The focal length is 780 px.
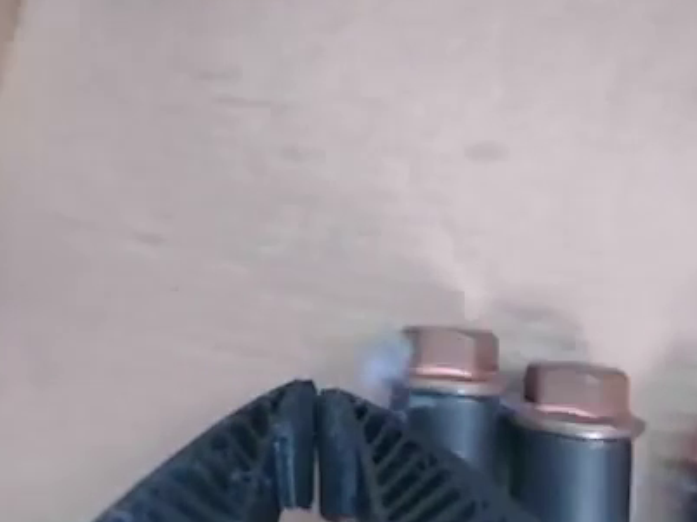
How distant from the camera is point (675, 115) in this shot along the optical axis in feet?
0.446

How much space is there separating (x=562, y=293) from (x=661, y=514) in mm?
40

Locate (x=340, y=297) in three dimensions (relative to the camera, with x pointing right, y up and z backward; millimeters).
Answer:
(-1, -7, -146)

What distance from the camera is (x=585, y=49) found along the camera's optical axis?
140 mm

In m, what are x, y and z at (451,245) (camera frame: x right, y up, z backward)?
(0.019, 0.003, -0.143)

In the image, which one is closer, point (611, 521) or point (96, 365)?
point (611, 521)

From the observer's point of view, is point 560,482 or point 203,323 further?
point 203,323

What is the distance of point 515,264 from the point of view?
0.140 m

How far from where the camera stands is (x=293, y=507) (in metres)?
0.113

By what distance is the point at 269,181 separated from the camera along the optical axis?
5.94 inches

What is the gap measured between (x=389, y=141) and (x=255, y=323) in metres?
0.042

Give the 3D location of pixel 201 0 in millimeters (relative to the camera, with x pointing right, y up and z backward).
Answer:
(-28, 51, -157)

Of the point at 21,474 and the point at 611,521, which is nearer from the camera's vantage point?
the point at 611,521

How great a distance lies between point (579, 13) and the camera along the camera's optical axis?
0.141 meters

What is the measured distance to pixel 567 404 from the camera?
4.31 inches

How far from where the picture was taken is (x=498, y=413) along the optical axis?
117 millimetres

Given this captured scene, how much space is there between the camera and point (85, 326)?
0.511 feet

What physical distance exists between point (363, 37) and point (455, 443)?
0.079m

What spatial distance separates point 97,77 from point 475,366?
95 millimetres

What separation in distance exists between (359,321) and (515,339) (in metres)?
0.029
